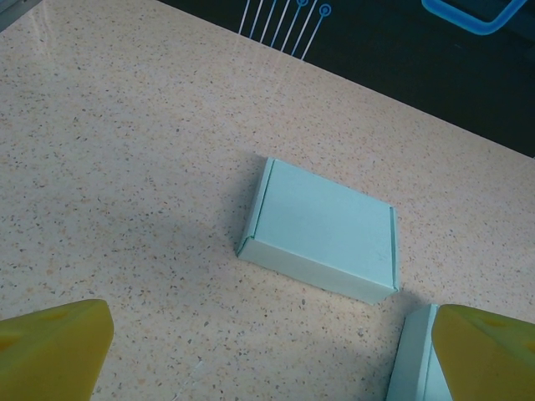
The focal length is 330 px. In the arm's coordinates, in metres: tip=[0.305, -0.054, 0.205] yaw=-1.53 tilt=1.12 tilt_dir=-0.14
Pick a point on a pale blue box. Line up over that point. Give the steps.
Pale blue box: pixel (314, 230)
Spot straight below the gripper: (181, 385)
Error right in the picture ≈ 0.098 m
Error up in the picture ≈ 0.130 m
Picture right, in the arm's axes = (cos(yaw), sin(yaw)) = (cos(-1.53), sin(-1.53)) = (0.041, -0.999)
Picture up, in the arm's axes = (-sin(yaw), cos(yaw)) = (0.999, 0.041)
Move = error right * picture right + error up * picture up = 0.098 * (0.041, -0.999) + 0.130 * (0.999, 0.041) = (0.134, -0.093) m
Goal = tip + move = (0.305, -0.054) + (0.134, -0.093) = (0.439, -0.147) m
Length of the move = sqrt(0.134^2 + (-0.093)^2) = 0.163 m
Lined up before the move (within 0.02 m)? 0.163 >= 0.02, so no
